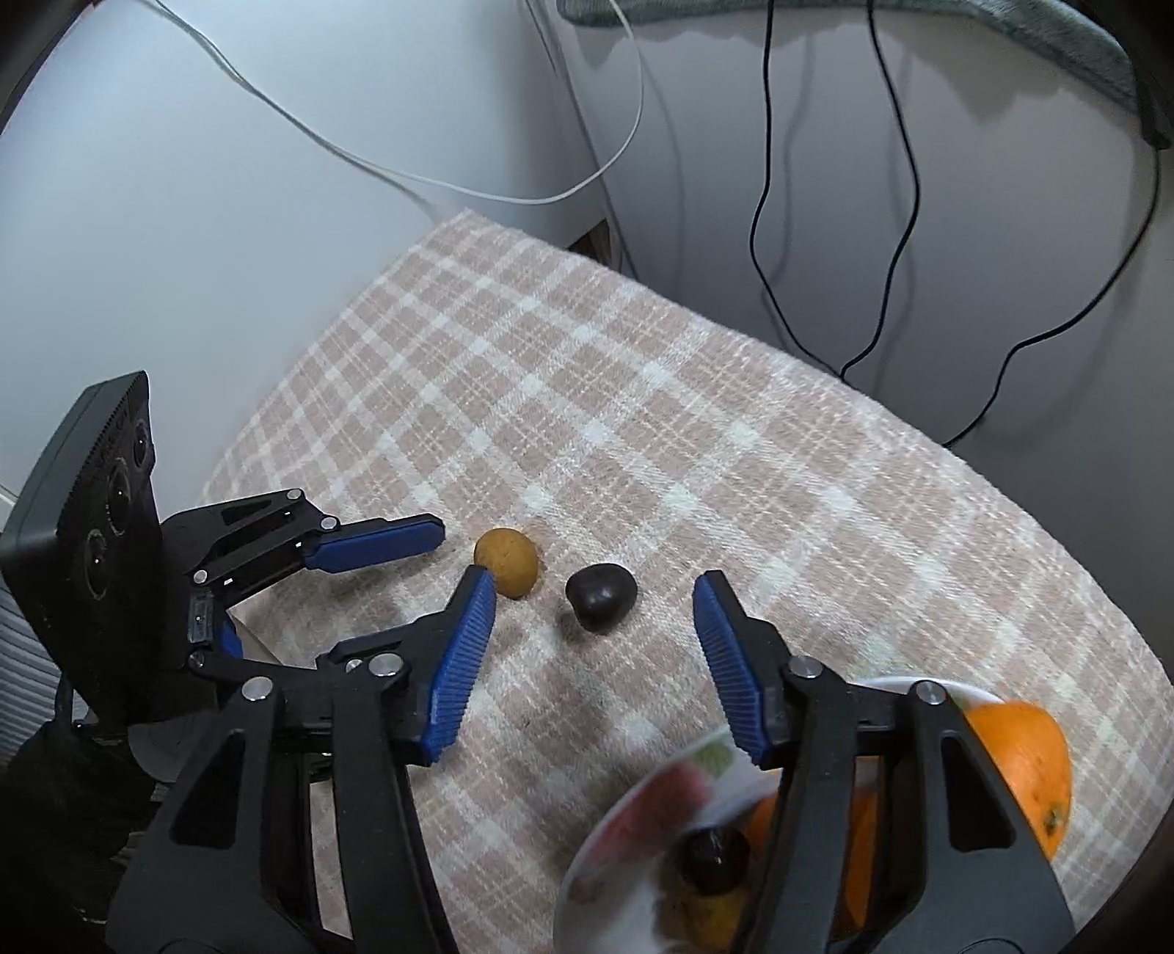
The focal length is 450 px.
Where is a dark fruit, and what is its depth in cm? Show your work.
Location: (601, 585)
Endpoints: (573, 611), (635, 580)
Size in the image = √((635 − 573)² + (611 − 580)²) = 69 px
Physical size ≈ 2.5 cm
Distance from the camera = focal length × physical size ÷ size in the image = 450 × 2.5 ÷ 69 = 16.3 cm
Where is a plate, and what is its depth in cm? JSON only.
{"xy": [647, 808], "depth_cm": 10.5}
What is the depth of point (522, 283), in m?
0.261
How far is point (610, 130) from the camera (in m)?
0.353
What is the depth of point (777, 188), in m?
0.290
